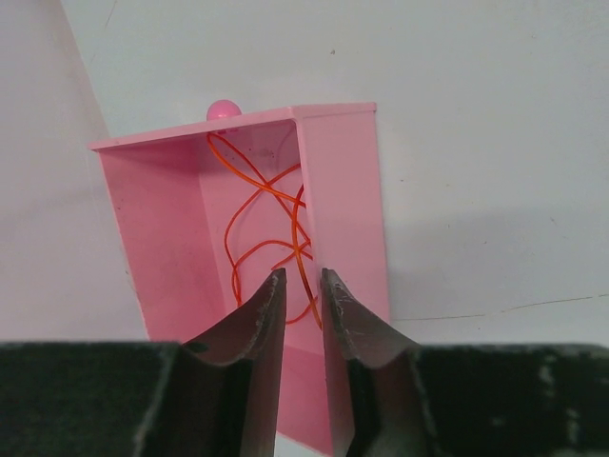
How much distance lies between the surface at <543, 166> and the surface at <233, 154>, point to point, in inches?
Around 7.0 in, point to point.

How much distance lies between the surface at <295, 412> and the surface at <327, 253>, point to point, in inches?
Around 4.3 in, point to point.

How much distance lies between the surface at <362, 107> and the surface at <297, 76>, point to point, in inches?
Around 2.1 in, point to point.

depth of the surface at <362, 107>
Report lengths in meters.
About 0.178 m from the camera.

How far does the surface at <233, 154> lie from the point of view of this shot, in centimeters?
It's about 25.0 cm away.

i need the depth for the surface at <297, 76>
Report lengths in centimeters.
Approximately 20.9 cm.

